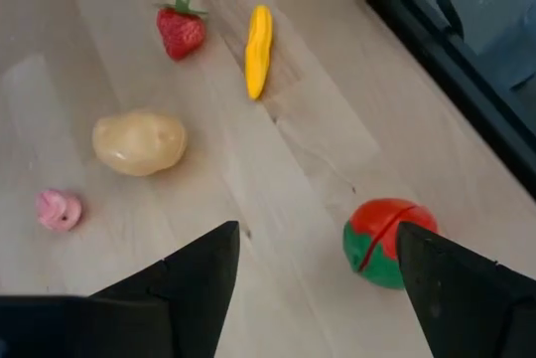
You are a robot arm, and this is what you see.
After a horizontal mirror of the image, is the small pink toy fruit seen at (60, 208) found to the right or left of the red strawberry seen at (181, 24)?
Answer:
right
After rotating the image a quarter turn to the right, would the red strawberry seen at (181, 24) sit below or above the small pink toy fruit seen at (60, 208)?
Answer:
below
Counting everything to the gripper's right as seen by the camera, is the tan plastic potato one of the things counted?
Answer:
no
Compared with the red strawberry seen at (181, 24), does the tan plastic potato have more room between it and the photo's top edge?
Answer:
yes
